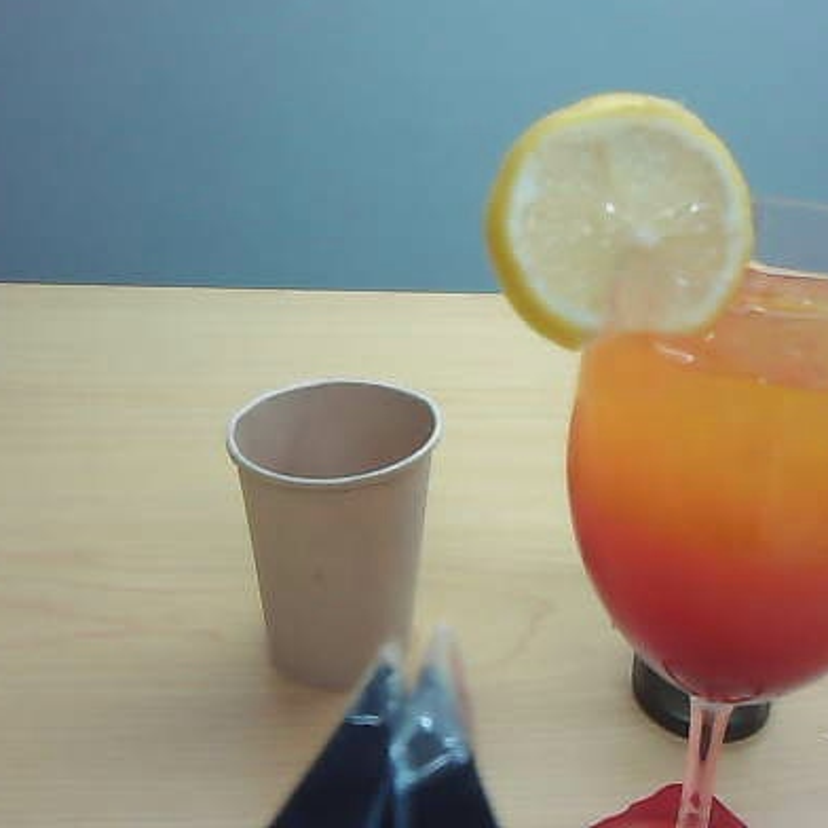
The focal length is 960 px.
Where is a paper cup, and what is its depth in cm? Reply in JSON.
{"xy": [334, 522], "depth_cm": 31.3}
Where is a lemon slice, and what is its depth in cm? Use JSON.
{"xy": [622, 218], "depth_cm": 18.5}
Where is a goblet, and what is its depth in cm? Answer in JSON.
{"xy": [765, 491], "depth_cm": 17.2}
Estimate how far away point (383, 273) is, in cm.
73.7
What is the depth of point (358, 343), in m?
0.64
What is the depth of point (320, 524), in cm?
31.3
